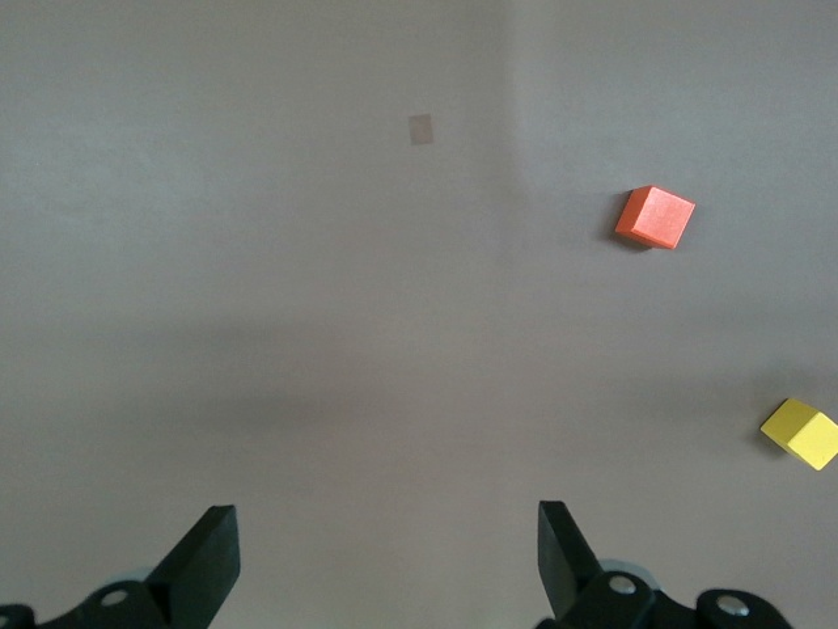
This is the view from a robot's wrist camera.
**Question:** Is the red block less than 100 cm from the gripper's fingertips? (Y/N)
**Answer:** Y.

